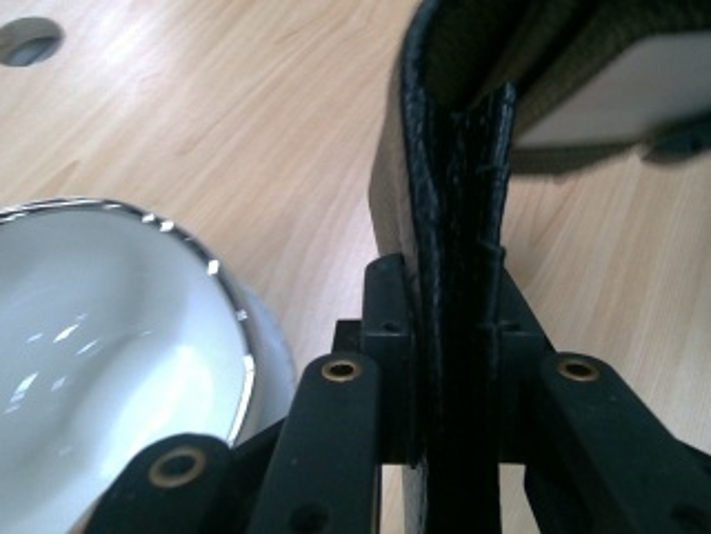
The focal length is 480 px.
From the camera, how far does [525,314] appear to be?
81 millimetres

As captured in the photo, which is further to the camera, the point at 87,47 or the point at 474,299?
the point at 87,47

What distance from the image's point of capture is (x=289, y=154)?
31.1 cm

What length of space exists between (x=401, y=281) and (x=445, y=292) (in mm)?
16

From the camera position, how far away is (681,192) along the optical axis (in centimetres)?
29.8

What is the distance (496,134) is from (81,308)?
20.2cm

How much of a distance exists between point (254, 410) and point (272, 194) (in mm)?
153

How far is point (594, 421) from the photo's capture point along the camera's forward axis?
5.9 cm

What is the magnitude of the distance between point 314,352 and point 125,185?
158 mm

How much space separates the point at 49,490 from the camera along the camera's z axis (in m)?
0.207

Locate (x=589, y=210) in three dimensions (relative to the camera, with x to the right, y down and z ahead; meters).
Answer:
(0.147, -0.035, 0.292)

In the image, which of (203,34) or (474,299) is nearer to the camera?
(474,299)

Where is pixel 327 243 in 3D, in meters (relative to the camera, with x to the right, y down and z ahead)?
(-0.016, -0.014, 0.285)

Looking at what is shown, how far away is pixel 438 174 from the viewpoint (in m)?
0.081

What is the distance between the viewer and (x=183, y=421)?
22.8 centimetres

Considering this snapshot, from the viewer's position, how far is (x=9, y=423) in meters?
0.205

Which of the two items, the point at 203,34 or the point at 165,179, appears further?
the point at 203,34
